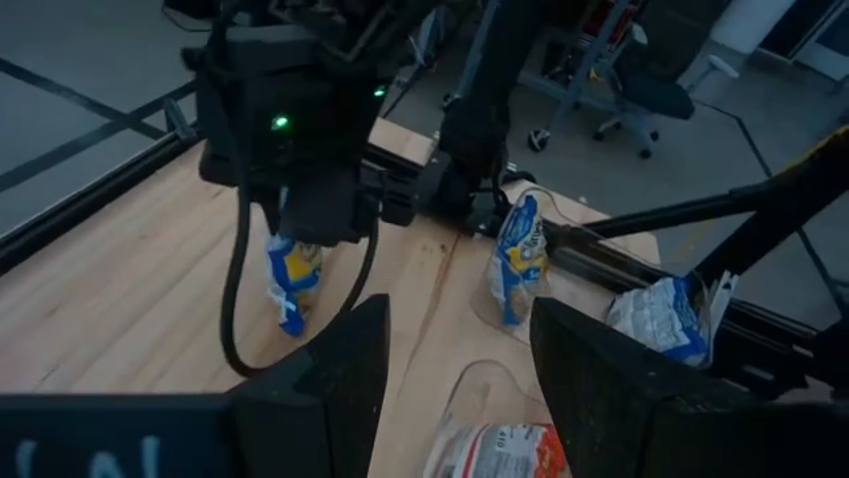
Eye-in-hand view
the blue-and-yellow noodle packet at (520, 259) side relative to gripper (left/right): Right.
the blue-and-yellow noodle packet at (520, 259) depth value: 489 mm.
